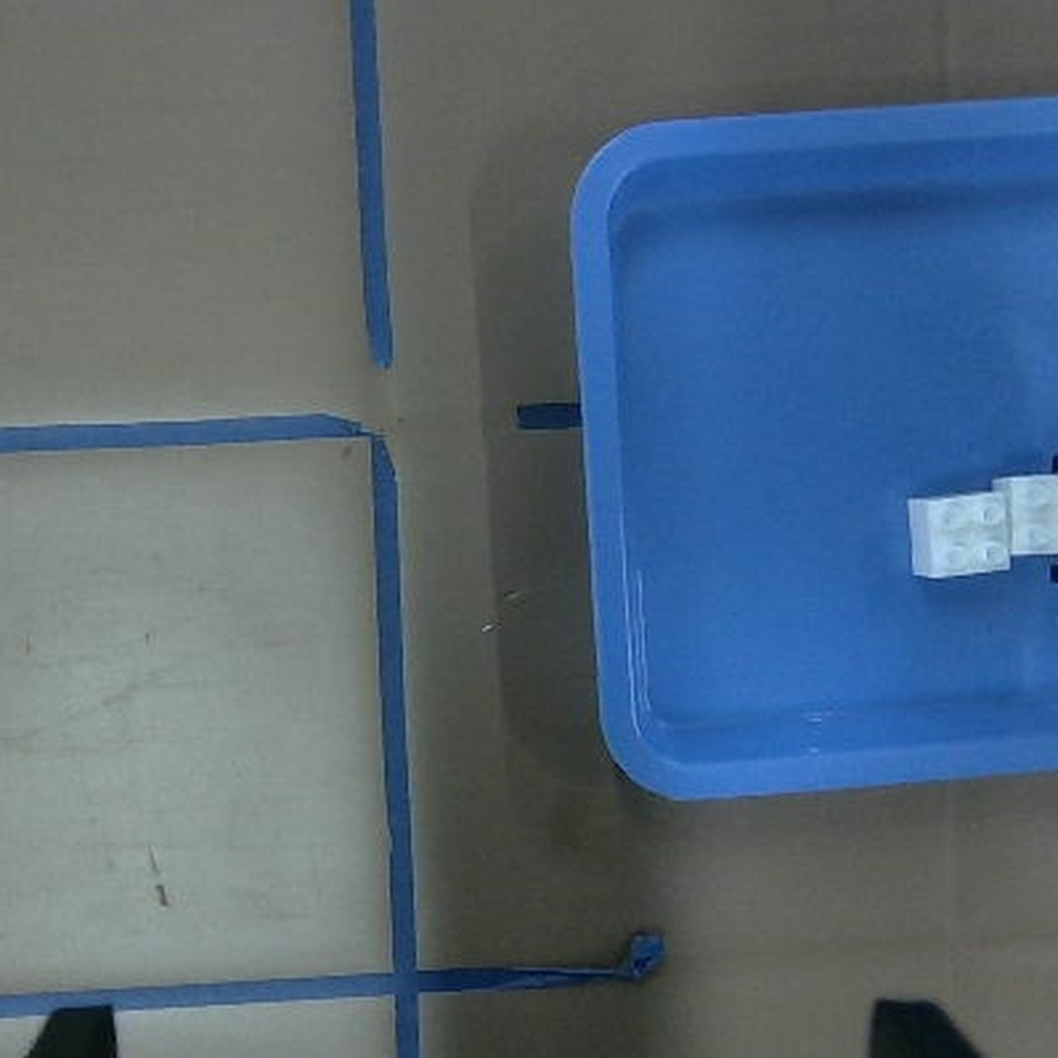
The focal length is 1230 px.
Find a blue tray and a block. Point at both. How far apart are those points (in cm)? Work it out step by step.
Blue tray: pixel (855, 311), depth ≈ 50.8 cm
Block: pixel (961, 531), depth ≈ 49.9 cm
Difference across the image ≈ 10.0 cm
Depth difference = 50.8 − 49.9 = 0.9 cm
Total distance = √(difference across the image² + depth difference²) = √(10.0² + 0.9²) = 10.0 cm
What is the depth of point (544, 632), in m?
0.52
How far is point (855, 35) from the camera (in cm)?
50.0
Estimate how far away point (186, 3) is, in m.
0.49
